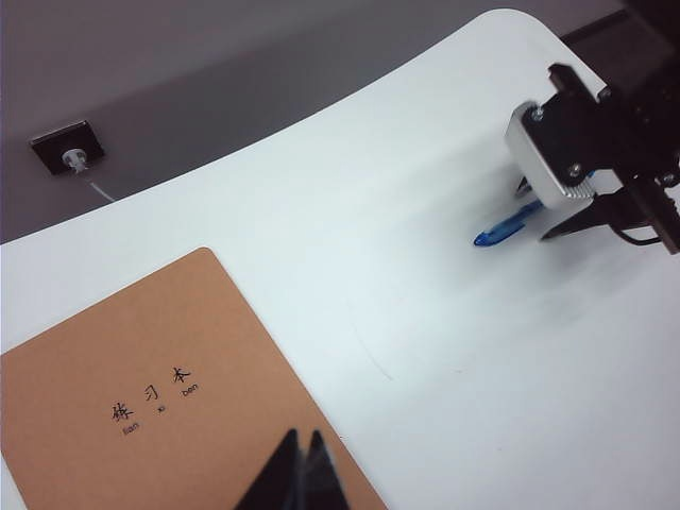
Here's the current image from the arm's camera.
Operator: Is the spot at pixel 464,347 or is the spot at pixel 275,490 the farther one from the camera?
Robot: Between the spot at pixel 464,347 and the spot at pixel 275,490, the greater distance from the camera belongs to the spot at pixel 464,347.
Operator: Is the spot at pixel 270,441 nearer the camera than the spot at pixel 248,232 is?
Robot: yes
Operator: How far off is the spot at pixel 16,374 from whoever took this picture? A rough figure will do.
Robot: In this image, the depth of the spot at pixel 16,374 is roughly 13 inches.
Operator: distance camera the spot at pixel 296,67
A rough figure will do.
Robot: The spot at pixel 296,67 has a depth from the camera of 35 inches.
Operator: Distance from the spot at pixel 275,490 to the spot at pixel 16,374? A rough figure will do.
Robot: A straight line from the spot at pixel 16,374 to the spot at pixel 275,490 would be 13 inches long.
Operator: Is the spot at pixel 489,210 nearer than 40 inches to the camera or not?
Robot: yes
Operator: Please estimate how far the spot at pixel 296,67 lies from the spot at pixel 248,232. A rough figure will do.
Robot: A string stretched from the spot at pixel 296,67 to the spot at pixel 248,232 would measure 24 inches.
